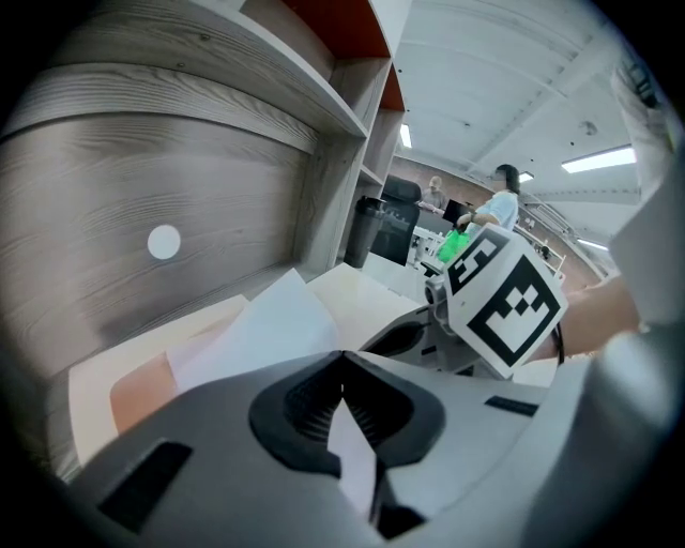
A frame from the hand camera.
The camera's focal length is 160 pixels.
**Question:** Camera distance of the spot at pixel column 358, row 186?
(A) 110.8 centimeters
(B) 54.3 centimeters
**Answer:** B

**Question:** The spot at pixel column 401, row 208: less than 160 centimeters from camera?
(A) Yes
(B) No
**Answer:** A

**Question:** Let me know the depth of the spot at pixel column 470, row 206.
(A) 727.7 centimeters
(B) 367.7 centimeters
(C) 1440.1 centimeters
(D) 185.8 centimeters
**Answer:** B

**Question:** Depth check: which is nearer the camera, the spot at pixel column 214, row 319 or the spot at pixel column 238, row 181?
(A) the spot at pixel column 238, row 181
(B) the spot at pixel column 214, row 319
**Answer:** B

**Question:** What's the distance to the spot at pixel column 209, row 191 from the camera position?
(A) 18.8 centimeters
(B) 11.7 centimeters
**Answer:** A

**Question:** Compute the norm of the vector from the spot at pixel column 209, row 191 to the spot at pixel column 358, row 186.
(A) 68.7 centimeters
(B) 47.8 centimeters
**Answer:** B

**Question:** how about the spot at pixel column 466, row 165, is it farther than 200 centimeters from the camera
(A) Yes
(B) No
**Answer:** A

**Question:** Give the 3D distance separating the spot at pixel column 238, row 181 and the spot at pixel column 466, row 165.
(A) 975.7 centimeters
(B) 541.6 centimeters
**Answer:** B

